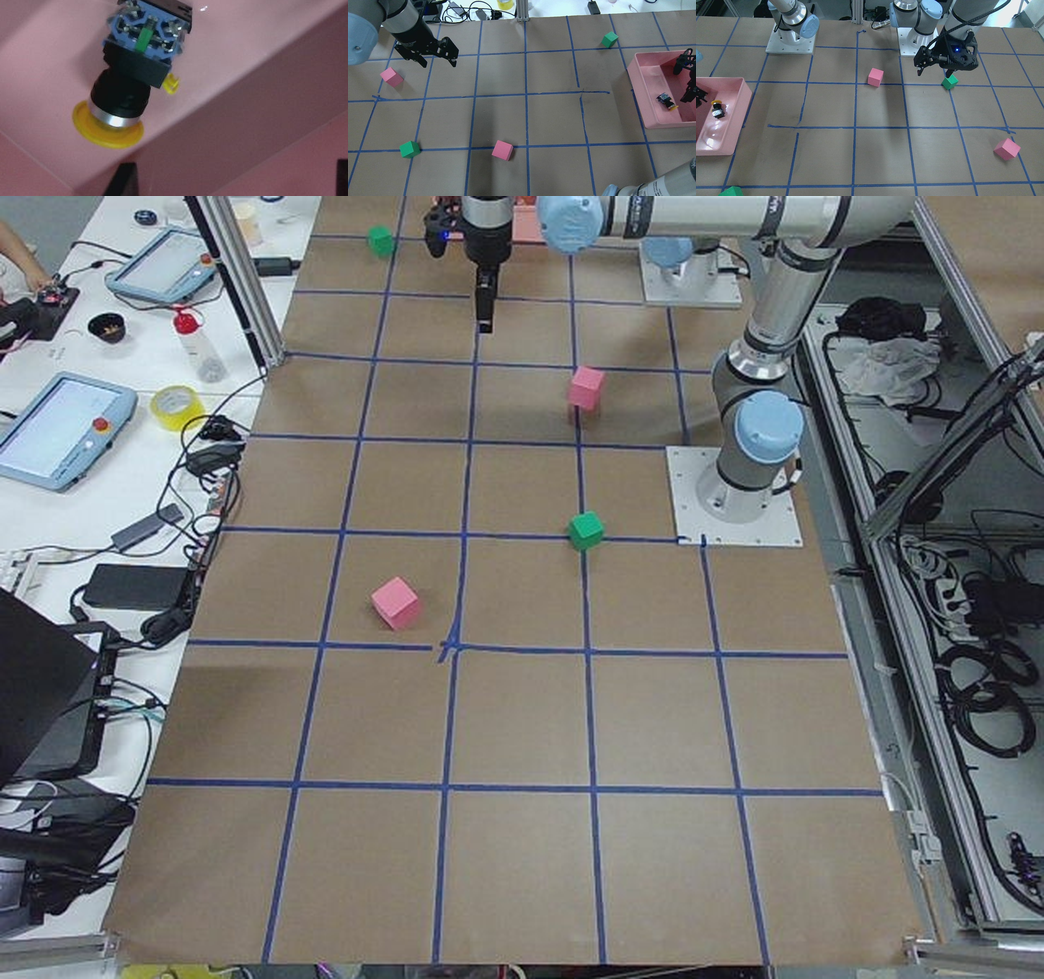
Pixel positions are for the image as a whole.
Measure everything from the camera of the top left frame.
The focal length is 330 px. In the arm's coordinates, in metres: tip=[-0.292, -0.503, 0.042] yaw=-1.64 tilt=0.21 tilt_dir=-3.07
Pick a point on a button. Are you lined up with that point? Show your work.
Button: at (135, 66)
Spot straight below the gripper: (227, 123)
Gap right in the picture ~ -0.045 m
Gap up in the picture ~ 0.051 m
Picture right, in the arm's axes = (cos(yaw), sin(yaw)) = (cos(-1.64), sin(-1.64)) = (-0.069, -0.998)
Picture up, in the arm's axes = (-sin(yaw), cos(yaw)) = (0.998, -0.069)
Move = gap right * picture right + gap up * picture up = -0.045 * (-0.069, -0.998) + 0.051 * (0.998, -0.069) = (0.054, 0.041) m
Goal = tip + move = (-0.292, -0.503) + (0.054, 0.041) = (-0.238, -0.462) m
Length of the move = sqrt(0.054**2 + 0.041**2) = 0.068 m
Lined up (within 0.02 m)? 0.068 >= 0.02, so no
